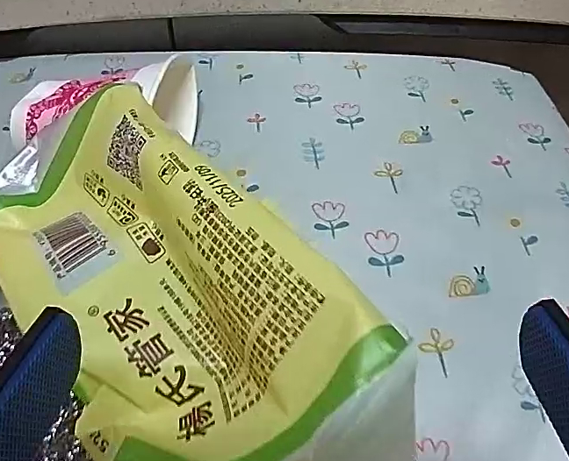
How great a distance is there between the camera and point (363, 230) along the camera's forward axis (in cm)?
24.6

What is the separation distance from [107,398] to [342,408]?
0.223 ft

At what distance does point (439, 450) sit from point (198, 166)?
5.07 inches

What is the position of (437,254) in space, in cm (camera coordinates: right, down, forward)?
(6.8, 1.2, 23.5)

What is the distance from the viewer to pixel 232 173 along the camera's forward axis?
273mm

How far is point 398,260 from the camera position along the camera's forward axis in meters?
0.234

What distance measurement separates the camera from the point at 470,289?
222mm

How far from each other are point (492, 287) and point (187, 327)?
0.136m

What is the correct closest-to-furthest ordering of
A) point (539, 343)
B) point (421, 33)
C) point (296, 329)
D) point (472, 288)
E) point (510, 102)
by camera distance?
point (539, 343) → point (296, 329) → point (472, 288) → point (510, 102) → point (421, 33)

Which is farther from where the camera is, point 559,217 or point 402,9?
point 402,9

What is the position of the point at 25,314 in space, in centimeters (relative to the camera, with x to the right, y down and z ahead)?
(-8.1, 2.8, 15.6)

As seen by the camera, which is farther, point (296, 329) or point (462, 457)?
point (462, 457)

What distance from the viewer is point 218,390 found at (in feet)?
0.437

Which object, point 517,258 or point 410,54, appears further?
point 410,54

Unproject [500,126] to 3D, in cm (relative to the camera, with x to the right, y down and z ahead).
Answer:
(12.4, -5.7, 29.0)

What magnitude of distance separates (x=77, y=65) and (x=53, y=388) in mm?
303

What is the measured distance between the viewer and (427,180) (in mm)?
265

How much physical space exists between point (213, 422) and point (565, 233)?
193 mm

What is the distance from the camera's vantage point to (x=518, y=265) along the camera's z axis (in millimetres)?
228

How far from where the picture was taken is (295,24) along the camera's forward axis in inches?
13.21

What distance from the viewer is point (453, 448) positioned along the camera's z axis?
17.9 cm

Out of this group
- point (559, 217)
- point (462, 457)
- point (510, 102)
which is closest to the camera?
point (462, 457)

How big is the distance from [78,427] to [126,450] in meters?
0.024
